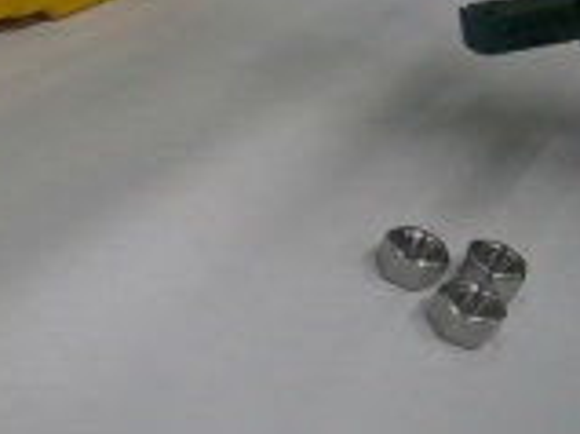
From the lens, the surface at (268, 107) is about 37 centimeters away.
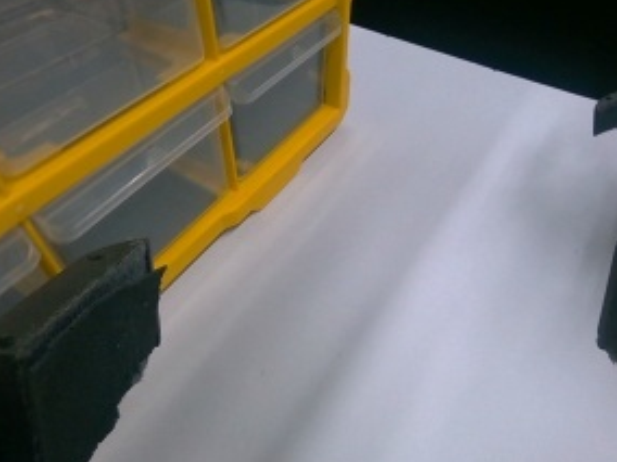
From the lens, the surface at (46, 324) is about 6 centimeters away.
